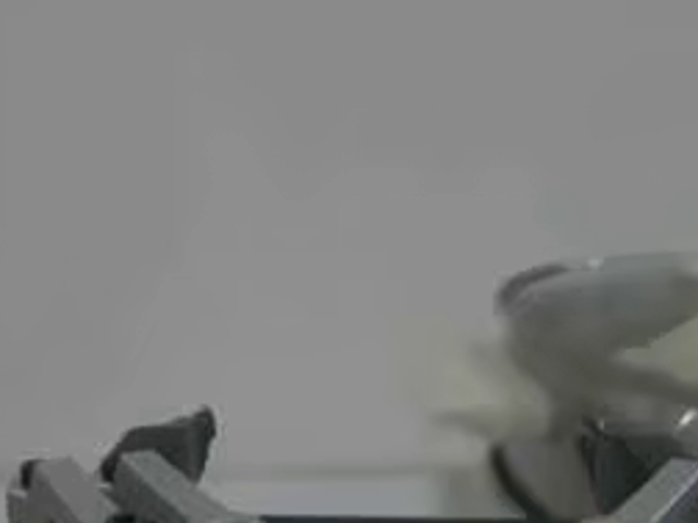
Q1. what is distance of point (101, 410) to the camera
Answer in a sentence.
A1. I'd say 59.9 cm.

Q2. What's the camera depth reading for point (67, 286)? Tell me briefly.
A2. Roughly 57.7 cm.

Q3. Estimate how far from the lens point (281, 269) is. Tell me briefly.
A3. Looks like 58.0 cm.

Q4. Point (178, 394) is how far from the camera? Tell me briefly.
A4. Around 59.8 cm.

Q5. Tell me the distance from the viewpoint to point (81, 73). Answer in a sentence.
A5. Its depth is about 54.5 cm.

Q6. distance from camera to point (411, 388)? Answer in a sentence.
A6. It's roughly 60.4 cm from the lens.

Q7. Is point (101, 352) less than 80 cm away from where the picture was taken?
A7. yes

